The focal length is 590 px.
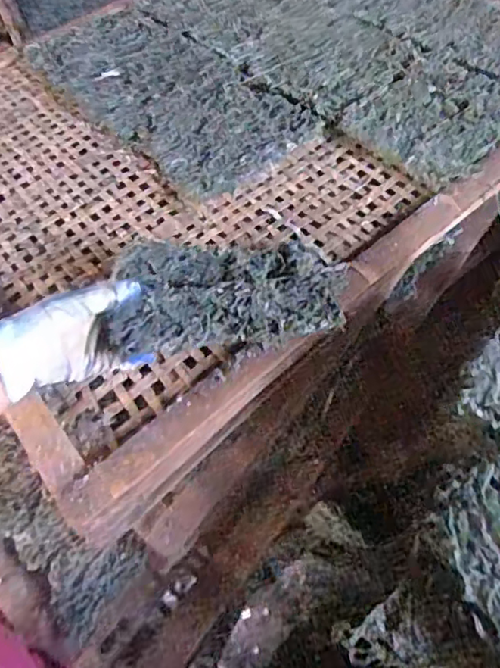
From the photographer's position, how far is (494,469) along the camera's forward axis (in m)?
0.468

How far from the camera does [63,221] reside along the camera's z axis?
0.712 metres

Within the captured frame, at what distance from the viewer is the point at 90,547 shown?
2.034ft

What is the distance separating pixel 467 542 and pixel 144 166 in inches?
21.80

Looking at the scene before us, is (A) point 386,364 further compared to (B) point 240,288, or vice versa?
(A) point 386,364

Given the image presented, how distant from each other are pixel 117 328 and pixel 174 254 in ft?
0.351

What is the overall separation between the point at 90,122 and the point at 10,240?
22.5 cm

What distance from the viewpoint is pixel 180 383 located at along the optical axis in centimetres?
56.9

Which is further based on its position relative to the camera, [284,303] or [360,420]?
[360,420]

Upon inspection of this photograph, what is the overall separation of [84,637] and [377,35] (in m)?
0.859

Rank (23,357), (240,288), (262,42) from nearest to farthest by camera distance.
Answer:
(23,357) < (240,288) < (262,42)

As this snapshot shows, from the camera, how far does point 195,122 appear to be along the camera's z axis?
2.529 ft

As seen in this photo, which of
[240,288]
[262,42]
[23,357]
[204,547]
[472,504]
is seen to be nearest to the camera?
[472,504]

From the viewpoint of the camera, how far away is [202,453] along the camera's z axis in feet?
1.927

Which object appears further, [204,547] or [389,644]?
[204,547]

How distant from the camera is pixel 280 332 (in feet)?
1.815

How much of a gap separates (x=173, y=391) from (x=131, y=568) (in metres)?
0.176

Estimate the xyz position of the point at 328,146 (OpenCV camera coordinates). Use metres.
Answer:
(0.104, -0.247, 0.746)

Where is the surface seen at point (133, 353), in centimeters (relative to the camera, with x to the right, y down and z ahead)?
(-10.6, 1.4, 55.1)

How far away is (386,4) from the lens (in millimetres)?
927

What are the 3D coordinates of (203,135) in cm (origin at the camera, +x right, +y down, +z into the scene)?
(-6.3, -26.4, 75.0)

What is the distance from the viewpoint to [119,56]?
2.949 ft

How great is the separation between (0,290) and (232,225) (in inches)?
10.66
